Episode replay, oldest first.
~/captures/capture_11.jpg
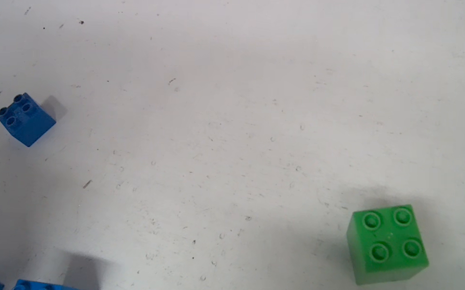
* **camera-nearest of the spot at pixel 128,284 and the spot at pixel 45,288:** the spot at pixel 45,288
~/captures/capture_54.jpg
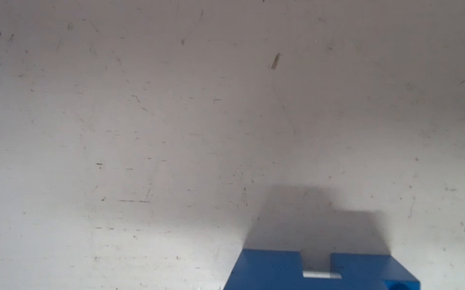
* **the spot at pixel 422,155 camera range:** 15.2 cm
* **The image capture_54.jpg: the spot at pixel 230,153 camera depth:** 16.5 cm
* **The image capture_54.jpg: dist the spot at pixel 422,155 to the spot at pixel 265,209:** 8.1 cm
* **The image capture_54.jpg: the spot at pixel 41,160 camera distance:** 17.8 cm
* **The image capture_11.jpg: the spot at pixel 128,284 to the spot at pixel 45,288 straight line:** 5.0 cm
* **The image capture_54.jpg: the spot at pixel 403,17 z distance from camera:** 15.6 cm
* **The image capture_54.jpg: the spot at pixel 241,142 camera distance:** 16.5 cm
